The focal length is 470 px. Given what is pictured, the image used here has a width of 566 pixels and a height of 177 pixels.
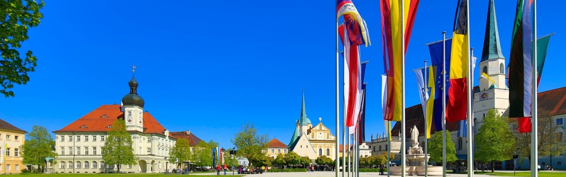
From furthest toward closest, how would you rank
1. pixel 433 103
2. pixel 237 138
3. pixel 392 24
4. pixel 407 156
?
pixel 237 138, pixel 407 156, pixel 433 103, pixel 392 24

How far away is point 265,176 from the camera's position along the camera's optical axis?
2151 inches

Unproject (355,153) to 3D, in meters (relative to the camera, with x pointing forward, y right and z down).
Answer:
(29.53, 4.57, 4.14)

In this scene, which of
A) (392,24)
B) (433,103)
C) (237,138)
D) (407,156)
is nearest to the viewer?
(392,24)

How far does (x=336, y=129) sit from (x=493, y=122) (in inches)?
2379

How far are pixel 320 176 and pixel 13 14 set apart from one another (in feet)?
138

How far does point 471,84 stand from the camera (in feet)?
65.3

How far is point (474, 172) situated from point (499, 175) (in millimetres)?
11021

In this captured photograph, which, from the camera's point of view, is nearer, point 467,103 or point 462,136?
point 467,103

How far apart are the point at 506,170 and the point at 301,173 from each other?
37.6 metres

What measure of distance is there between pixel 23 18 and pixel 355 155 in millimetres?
22107

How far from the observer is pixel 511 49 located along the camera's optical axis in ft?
58.6

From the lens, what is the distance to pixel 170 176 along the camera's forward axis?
193 ft

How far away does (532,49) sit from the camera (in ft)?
58.3

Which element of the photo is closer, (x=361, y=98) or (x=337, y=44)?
(x=337, y=44)

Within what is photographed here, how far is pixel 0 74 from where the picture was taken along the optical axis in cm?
1333

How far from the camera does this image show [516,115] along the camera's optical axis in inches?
688

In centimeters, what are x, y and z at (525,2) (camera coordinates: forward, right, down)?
(1744, 908, -322)

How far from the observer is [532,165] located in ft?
56.5

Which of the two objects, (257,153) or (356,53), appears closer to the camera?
(356,53)

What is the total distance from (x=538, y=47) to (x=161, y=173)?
6338 centimetres

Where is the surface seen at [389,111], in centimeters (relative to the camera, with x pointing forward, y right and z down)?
(1680, 384, 84)

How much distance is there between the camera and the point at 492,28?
64.3m
